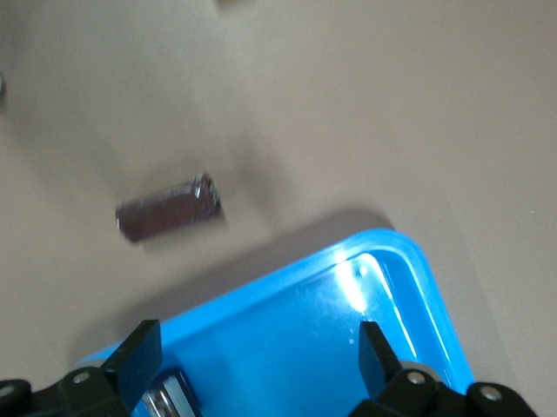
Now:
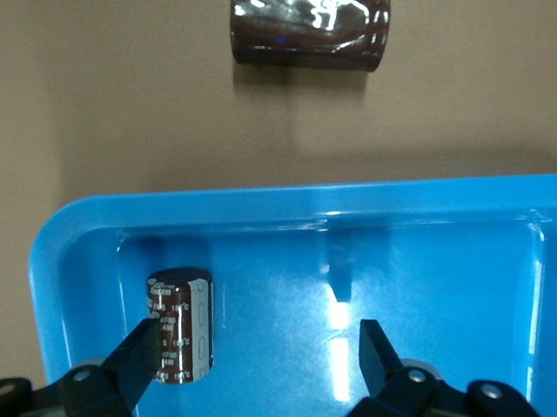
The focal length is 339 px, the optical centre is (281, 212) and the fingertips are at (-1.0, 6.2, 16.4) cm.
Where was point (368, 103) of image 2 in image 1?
[232, 229]
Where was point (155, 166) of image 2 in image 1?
[118, 316]
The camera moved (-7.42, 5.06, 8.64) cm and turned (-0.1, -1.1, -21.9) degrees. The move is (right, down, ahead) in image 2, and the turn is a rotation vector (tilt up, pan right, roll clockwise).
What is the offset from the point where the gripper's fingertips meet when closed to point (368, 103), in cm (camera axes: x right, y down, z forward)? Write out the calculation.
In image 1: (232, 229)
Lens distortion: small
Without the rotation = (232, 229) rotated by (0.1, 1.1, 21.9) degrees = (236, 210)
Shift in x = 236 − 368 = -132 px
Pixels from centre = 236 − 281 = -45 px
Depth = (focal length × move right − pixels from centre × move ahead) / shift = (339 × (-7.42) − (-45) × 8.64) / (-132) = (-2515.38 − (-388.8)) / (-132) = -2126.58 / (-132) = 16.1 cm
Right of the camera = (x − centre x) × depth / focal length = (368 − 281) × 16.1 / 339 = 4.1 cm
Down from the camera = (y − centre y) × depth / focal length = (103 − 212) × 16.1 / 339 = -5.2 cm
From the fingertips = (right, down, depth) − fingertips = (4.1, -5.2, 16.1) − (-1.0, 6.2, 16.4) = (5.1, -11.4, -0.3) cm
Between the fingers? no
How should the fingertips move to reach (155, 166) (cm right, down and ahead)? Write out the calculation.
In image 1: (118, 316)
Lens distortion: small
Without the rotation = (118, 316) rotated by (0.1, 1.1, 21.9) degrees = (99, 248)
Shift in y = 248 − 166 = 82 px
Pixels from centre = 248 − 212 = 36 px
Depth = (focal length × move down − pixels from centre × move ahead) / shift = (339 × 5.06 − 36 × 8.64) / 82 = (1715.34 − 311.04) / 82 = 1404.3 / 82 = 17.1 cm
Right of the camera = (x − centre x) × depth / focal length = (155 − 281) × 17.1 / 339 = -6.4 cm
Down from the camera = (y − centre y) × depth / focal length = (166 − 212) × 17.1 / 339 = -2.3 cm
From the fingertips = (right, down, depth) − fingertips = (-6.4, -2.3, 17.1) − (-1.0, 6.2, 16.4) = (-5.4, -8.5, 0.7) cm
Between the fingers? no
